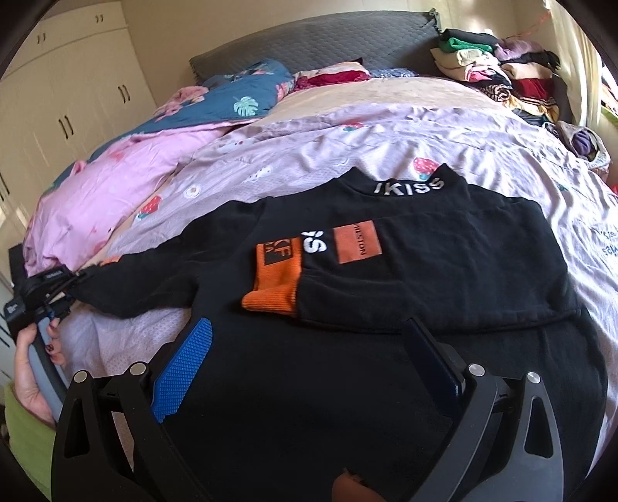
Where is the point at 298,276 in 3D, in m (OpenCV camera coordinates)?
(-0.007, 0.020, 0.209)

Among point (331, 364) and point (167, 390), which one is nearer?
point (167, 390)

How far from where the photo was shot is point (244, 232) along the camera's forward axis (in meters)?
0.276

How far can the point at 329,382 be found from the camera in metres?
0.144

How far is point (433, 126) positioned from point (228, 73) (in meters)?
1.899

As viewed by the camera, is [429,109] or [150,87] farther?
[150,87]

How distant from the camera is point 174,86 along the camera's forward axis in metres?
1.705

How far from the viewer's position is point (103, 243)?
1.478 feet

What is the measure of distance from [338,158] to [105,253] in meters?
0.558

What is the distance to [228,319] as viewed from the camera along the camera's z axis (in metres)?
0.202

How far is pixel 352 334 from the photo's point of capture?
0.170 m

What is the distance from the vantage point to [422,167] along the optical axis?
1.036ft

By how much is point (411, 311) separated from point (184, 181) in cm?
54.5

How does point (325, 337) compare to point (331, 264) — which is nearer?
point (325, 337)

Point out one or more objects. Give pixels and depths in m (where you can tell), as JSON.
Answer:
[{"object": "headboard", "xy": [309, 42]}, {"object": "black sweatshirt", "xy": [425, 263], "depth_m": 0.194}, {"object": "lilac strawberry-print sheet", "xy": [309, 154], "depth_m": 0.413}, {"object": "pink quilt", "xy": [101, 201]}]

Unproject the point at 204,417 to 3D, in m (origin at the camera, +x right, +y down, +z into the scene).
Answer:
(-0.078, 0.124, 0.135)

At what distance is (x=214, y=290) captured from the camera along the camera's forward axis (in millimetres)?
215

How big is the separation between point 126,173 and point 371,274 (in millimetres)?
683
